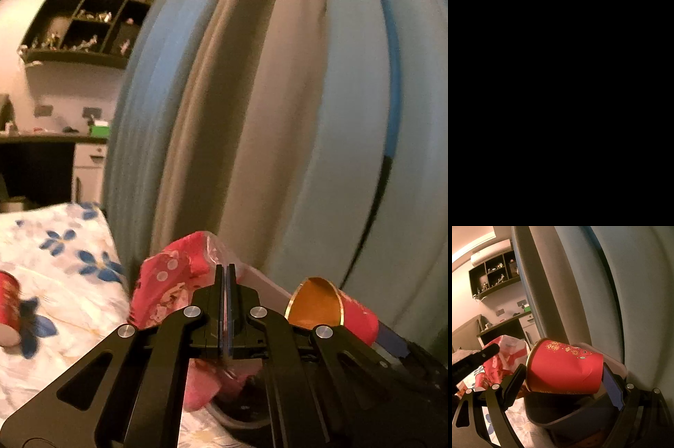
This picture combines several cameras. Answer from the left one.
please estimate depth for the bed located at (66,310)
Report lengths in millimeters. 213
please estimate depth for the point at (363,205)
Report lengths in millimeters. 239
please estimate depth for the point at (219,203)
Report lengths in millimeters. 412
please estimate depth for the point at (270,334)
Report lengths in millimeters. 68
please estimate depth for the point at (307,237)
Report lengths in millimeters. 309
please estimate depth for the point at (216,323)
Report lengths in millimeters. 79
